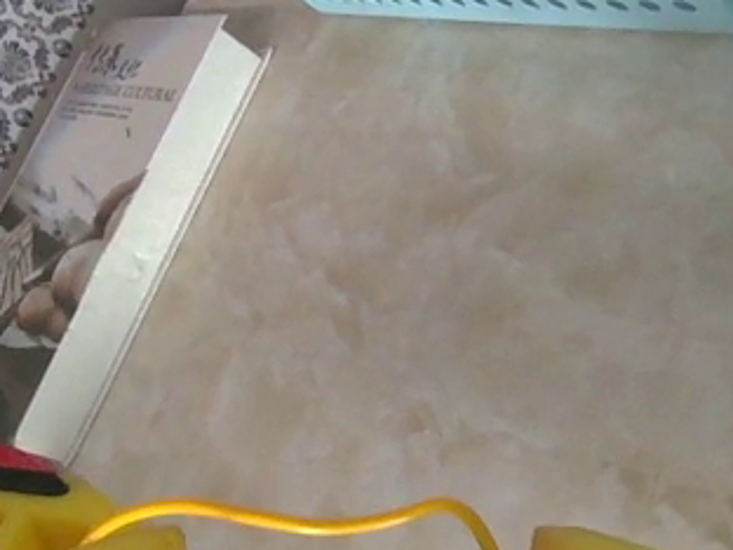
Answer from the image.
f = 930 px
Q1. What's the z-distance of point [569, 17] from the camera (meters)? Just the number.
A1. 0.38

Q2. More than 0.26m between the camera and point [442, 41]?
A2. Yes.

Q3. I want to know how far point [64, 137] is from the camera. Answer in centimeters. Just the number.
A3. 61

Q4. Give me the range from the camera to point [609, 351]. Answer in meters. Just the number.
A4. 0.33

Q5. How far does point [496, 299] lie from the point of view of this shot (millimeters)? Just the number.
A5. 368

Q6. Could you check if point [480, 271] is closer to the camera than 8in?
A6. No.

